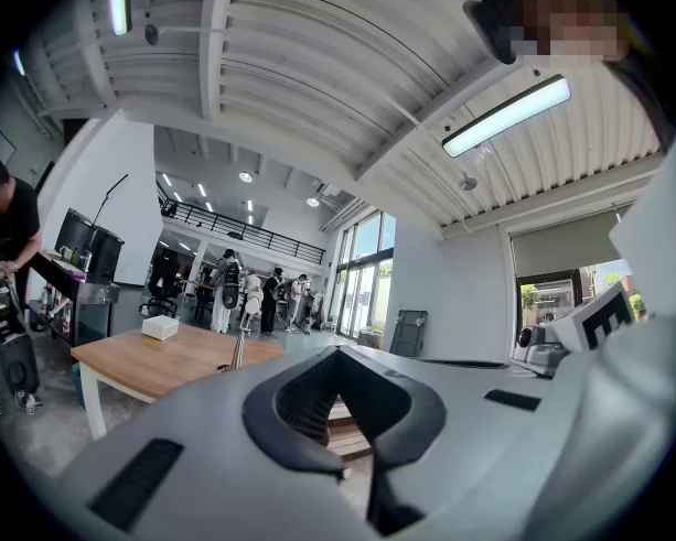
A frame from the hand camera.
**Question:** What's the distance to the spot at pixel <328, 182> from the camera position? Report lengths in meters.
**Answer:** 1.960 meters

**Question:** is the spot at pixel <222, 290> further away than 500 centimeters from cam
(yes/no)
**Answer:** no

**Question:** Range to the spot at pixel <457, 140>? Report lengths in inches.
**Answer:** 38.8 inches

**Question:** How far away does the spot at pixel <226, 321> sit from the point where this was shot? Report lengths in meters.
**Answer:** 2.685 meters

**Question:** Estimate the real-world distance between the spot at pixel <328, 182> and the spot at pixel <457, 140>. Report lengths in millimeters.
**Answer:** 1480 millimeters

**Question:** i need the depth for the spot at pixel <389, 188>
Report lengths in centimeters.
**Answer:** 219.4 centimeters

